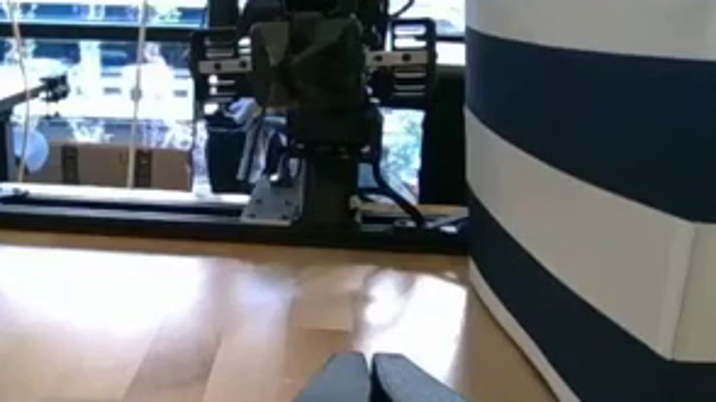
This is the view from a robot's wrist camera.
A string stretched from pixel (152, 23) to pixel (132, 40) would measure 0.119 m.
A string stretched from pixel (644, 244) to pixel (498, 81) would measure 0.205 m.
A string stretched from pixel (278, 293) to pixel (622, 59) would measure 0.353 m.
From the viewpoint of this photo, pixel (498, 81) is 0.560 m away.
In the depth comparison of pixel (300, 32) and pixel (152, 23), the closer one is pixel (300, 32).
